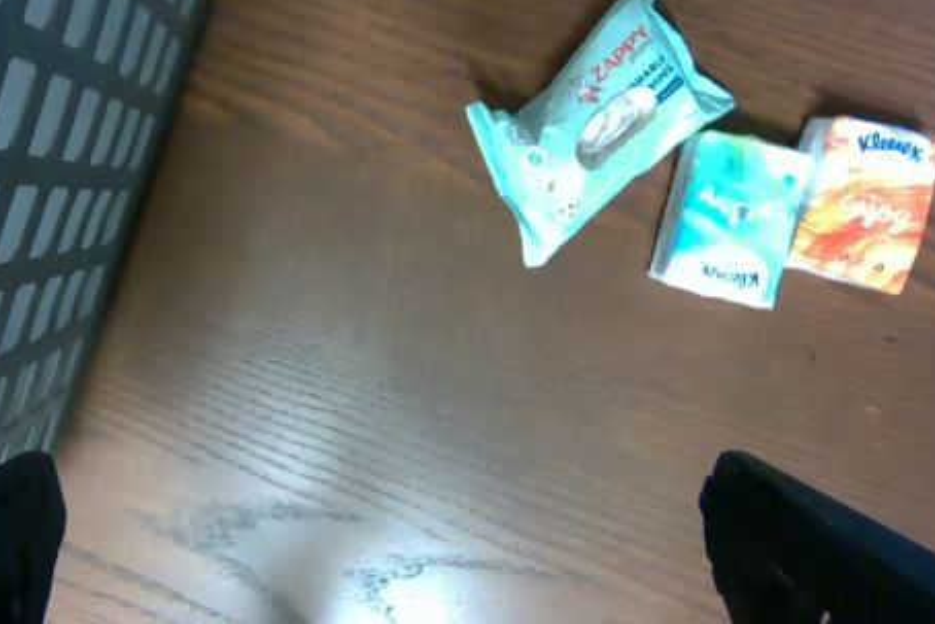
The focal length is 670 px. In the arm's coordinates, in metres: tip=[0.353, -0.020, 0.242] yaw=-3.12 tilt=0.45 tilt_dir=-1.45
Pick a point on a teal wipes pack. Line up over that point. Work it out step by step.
Teal wipes pack: pixel (629, 101)
Spot straight below the gripper: (398, 317)
Error right in the picture ≈ 0.102 m
Error up in the picture ≈ 0.102 m
Picture right, in the arm's axes = (cos(yaw), sin(yaw)) = (cos(-3.12), sin(-3.12)) = (-1.000, -0.022)
Picture up, in the arm's axes = (-sin(yaw), cos(yaw)) = (0.022, -1.000)
Move = error right × picture right + error up × picture up = 0.102 × (-1.000, -0.022) + 0.102 × (0.022, -1.000) = (-0.100, -0.104) m
New position = tip + move = (0.353, -0.020) + (-0.100, -0.104) = (0.253, -0.124) m
Length of the move = √((-0.100)² + (-0.104)²) = 0.144 m
Lined up before moving (within 0.02 m)? 0.144 ≥ 0.02, so no
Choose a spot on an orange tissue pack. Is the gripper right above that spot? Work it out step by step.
Orange tissue pack: pixel (876, 178)
Spot straight below the gripper: (398, 317)
Error right in the picture ≈ 0.214 m
Error up in the picture ≈ 0.069 m
Picture right, in the arm's axes = (cos(yaw), sin(yaw)) = (cos(-3.12), sin(-3.12)) = (-1.000, -0.022)
Picture up, in the arm's axes = (-sin(yaw), cos(yaw)) = (0.022, -1.000)
Move = error right × picture right + error up × picture up = 0.214 × (-1.000, -0.022) + 0.069 × (0.022, -1.000) = (-0.212, -0.074) m
New position = tip + move = (0.353, -0.020) + (-0.212, -0.074) = (0.141, -0.094) m
Length of the move = √((-0.212)² + (-0.074)²) = 0.225 m
Lined up (within 0.02 m)? 0.225 ≥ 0.02, so no
